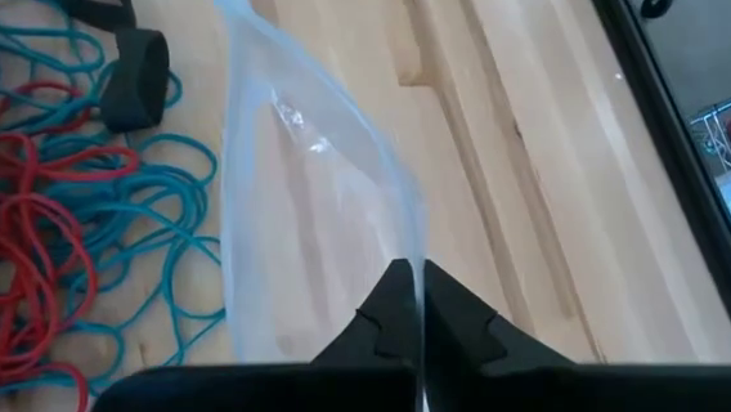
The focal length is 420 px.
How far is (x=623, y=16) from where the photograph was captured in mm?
364

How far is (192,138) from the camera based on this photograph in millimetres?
222

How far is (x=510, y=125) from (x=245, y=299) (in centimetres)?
21.7

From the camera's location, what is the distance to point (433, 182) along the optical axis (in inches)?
10.42

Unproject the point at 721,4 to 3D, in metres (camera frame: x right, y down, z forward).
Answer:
(1.740, -0.984, 2.000)

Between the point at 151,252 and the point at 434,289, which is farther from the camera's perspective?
the point at 151,252

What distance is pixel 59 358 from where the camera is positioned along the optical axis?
175mm

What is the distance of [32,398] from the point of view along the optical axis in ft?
0.55

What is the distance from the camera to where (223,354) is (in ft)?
0.64

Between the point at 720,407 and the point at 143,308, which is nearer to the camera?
the point at 720,407

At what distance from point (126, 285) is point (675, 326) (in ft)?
1.15

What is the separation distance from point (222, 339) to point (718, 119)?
1.36 m

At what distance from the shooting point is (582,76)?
34.5 cm

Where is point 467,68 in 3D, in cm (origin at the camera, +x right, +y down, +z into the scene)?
(7.5, -10.0, 30.6)

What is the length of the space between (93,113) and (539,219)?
0.27 metres

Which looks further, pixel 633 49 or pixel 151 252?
pixel 633 49

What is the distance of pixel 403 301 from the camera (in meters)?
0.08
